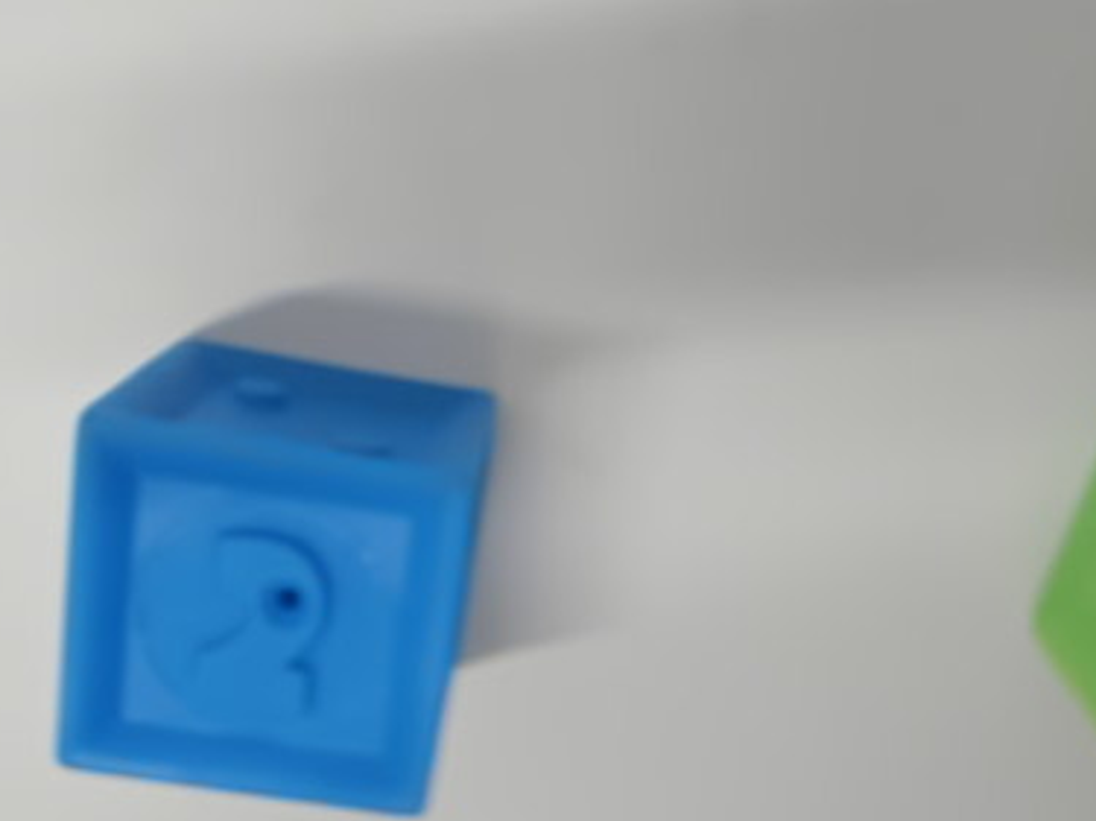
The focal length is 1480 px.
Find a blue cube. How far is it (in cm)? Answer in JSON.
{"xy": [273, 539], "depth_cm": 20.6}
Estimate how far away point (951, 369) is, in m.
0.250
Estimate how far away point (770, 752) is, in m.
0.272
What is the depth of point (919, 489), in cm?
25.7
